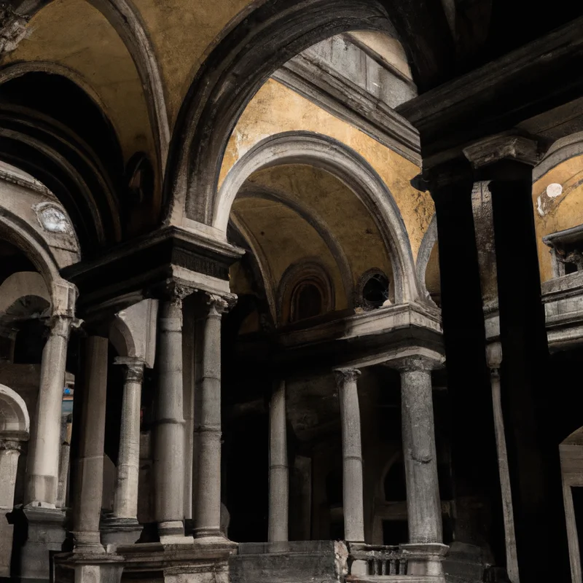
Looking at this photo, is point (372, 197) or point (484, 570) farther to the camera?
point (372, 197)

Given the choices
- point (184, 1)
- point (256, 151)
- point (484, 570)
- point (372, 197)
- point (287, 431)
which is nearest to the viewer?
point (484, 570)

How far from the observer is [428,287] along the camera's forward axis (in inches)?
590

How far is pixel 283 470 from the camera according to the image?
1336 centimetres

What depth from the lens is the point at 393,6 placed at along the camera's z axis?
6426 millimetres

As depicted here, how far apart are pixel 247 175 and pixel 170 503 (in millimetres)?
4403

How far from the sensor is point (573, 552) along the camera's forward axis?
35.3 feet

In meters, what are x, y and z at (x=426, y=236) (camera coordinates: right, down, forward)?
(2.29, -0.93, 13.26)

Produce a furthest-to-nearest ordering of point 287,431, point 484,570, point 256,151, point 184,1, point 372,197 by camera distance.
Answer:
1. point 287,431
2. point 372,197
3. point 256,151
4. point 184,1
5. point 484,570

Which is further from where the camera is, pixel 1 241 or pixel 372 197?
pixel 1 241

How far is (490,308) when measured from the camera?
10.0m

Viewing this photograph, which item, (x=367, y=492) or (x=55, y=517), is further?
(x=367, y=492)

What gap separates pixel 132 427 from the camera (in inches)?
490

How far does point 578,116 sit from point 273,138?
237 inches

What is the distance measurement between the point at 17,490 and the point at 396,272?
1039cm

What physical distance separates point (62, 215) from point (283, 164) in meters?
4.93

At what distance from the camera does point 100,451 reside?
945cm

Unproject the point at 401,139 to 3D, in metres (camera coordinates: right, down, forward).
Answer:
(1.83, -2.52, 13.03)

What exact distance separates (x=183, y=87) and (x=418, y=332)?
18.4ft

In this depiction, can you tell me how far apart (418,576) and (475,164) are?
24.2 feet

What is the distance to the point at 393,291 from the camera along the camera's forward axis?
42.3ft

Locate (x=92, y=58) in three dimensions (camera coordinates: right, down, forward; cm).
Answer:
(-234, -273, 920)

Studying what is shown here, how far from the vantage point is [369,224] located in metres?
13.0
